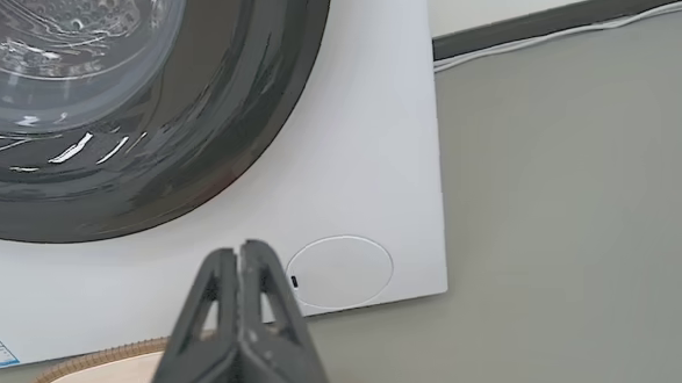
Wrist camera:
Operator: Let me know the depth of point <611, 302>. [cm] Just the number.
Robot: 65
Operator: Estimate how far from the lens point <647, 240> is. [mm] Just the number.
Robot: 714
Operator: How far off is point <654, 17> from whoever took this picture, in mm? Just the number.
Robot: 1128
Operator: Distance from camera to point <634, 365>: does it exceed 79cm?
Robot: nope
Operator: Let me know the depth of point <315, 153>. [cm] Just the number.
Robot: 55
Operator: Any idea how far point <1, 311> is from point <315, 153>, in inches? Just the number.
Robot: 17
